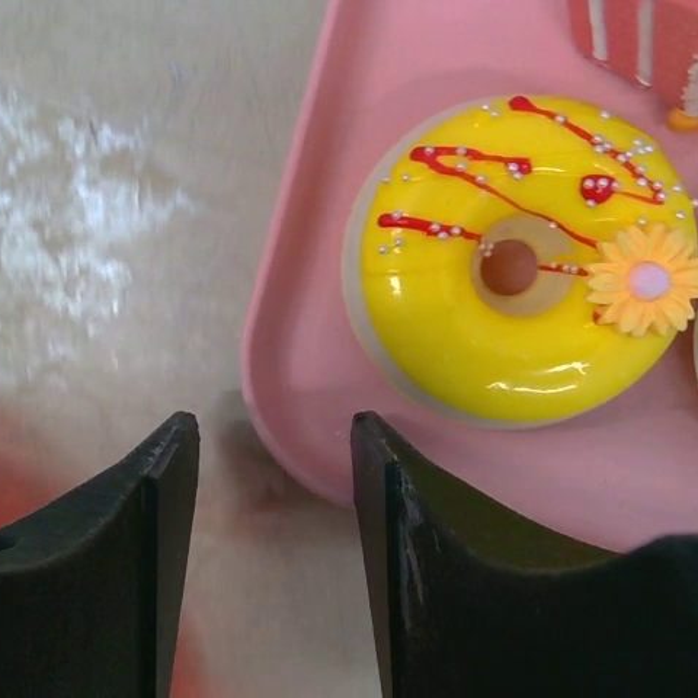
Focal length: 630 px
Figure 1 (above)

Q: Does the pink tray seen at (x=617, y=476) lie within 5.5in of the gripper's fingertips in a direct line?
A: Yes
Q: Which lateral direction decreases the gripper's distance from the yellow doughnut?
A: Right
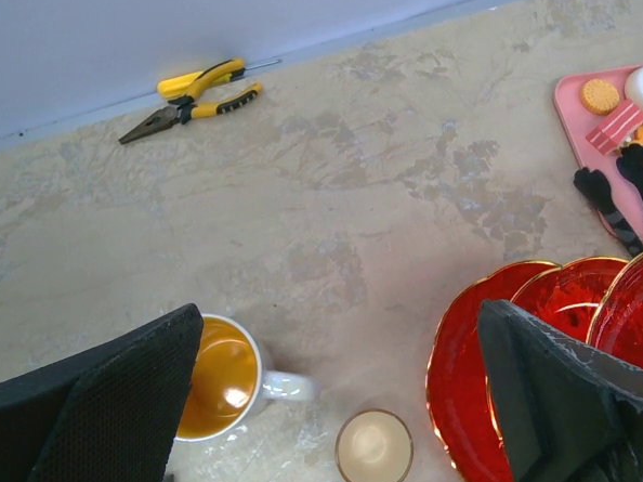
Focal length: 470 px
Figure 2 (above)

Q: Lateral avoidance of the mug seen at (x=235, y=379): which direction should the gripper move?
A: Right
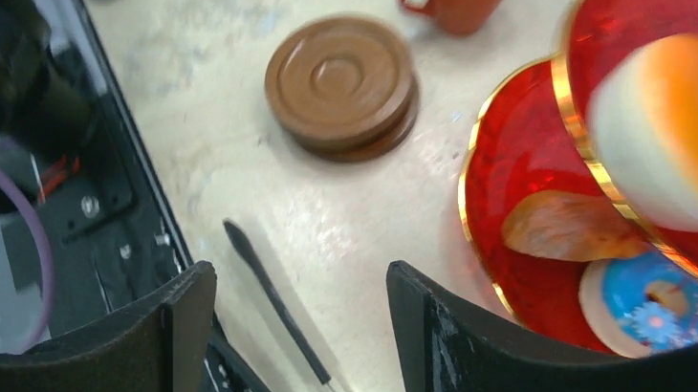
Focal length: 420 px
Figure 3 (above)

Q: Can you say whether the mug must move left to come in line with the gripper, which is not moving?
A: Yes
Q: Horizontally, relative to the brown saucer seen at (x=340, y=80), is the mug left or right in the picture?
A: Right
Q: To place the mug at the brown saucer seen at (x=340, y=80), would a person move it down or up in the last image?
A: Down
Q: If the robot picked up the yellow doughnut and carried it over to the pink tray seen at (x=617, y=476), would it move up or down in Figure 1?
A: Down
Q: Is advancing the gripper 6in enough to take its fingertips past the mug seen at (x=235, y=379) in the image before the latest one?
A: Yes
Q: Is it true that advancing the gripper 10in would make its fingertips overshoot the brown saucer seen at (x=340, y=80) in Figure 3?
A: Yes
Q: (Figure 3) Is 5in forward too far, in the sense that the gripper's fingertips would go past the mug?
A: No
